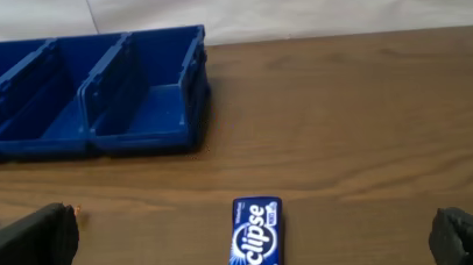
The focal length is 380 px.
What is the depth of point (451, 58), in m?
0.52
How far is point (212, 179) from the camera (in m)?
0.36
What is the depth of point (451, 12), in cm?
59.3
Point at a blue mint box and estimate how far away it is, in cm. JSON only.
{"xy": [255, 257], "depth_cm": 25.5}
